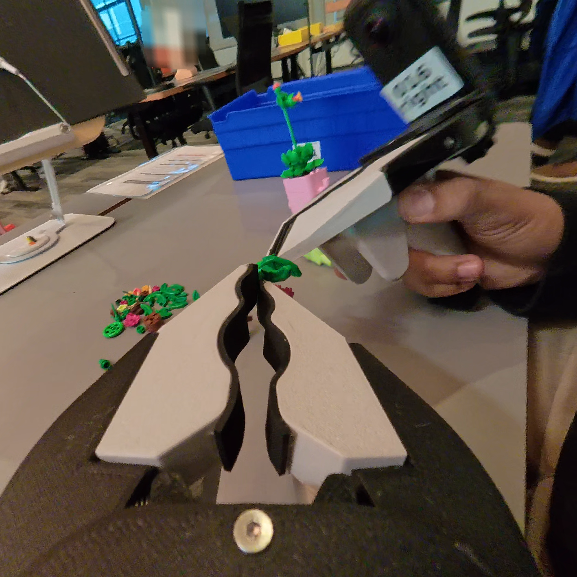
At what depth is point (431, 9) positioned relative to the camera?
0.646ft

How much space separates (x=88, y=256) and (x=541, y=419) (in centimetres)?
48.8

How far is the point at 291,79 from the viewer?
13.023 feet

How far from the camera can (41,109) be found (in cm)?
38.5

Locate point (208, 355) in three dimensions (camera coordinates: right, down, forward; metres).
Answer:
(-0.022, 0.019, 0.086)

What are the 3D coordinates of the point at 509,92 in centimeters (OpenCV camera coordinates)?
(88.9, -79.1, 149.0)

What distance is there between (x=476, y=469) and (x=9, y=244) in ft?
2.18

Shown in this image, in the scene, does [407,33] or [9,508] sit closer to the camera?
[9,508]

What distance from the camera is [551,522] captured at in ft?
0.49

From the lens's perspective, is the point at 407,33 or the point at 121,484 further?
the point at 407,33

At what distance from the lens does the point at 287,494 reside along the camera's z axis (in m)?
0.16

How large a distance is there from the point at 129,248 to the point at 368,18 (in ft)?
1.16

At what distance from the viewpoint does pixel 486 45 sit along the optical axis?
142.0 cm

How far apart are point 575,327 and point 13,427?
0.42m

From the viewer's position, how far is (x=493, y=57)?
1.41 meters

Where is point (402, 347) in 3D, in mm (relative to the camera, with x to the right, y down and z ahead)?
(76, 42, 232)

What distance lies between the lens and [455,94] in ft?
0.72

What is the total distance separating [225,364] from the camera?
8.4cm

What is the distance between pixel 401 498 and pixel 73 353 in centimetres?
30.0
